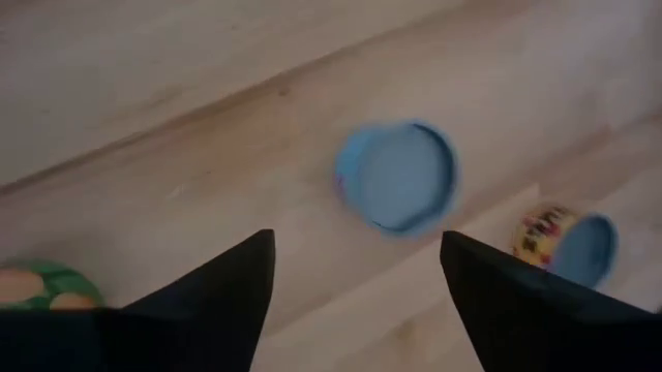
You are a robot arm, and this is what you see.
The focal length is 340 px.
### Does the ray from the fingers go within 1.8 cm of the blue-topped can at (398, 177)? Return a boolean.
False

